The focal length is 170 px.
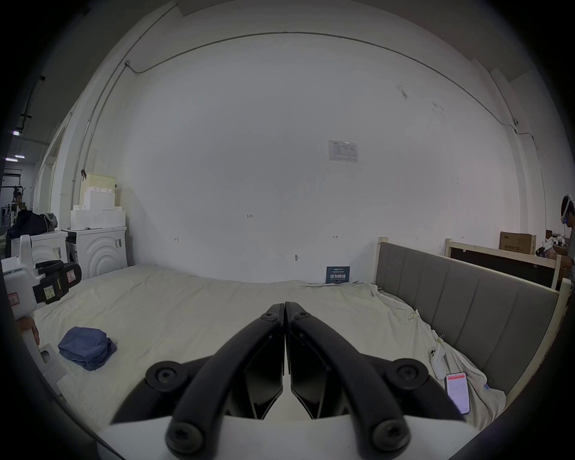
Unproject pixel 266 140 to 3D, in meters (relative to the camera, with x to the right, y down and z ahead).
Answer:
(-0.161, -0.663, 1.140)

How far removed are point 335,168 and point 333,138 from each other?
0.247 metres

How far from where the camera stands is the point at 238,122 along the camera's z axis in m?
1.134

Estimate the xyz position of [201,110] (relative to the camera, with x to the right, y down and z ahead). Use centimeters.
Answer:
(-76.3, -106.3, 113.0)

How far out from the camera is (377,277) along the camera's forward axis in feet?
3.372

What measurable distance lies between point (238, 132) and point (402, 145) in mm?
1338

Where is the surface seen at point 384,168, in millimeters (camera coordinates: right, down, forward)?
(748, -476, 1122)

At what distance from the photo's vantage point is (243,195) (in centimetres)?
116.8

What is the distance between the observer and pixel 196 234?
3.912ft

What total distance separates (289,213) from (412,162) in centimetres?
112.9

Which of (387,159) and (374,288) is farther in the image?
(387,159)

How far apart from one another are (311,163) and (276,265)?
0.768 meters

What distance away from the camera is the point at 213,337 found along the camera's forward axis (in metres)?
0.497

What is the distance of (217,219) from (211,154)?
0.519m

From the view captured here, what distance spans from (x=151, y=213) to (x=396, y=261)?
1894 mm

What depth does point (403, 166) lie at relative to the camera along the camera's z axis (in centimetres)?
111.2

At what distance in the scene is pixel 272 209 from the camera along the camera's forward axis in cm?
116.8

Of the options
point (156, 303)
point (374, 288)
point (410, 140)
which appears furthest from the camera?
point (410, 140)

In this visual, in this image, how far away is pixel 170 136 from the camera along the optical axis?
3.773 ft

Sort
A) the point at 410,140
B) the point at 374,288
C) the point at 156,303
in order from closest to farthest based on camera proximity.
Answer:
the point at 156,303, the point at 374,288, the point at 410,140

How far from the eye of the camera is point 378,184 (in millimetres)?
1132

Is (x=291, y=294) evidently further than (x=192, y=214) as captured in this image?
No
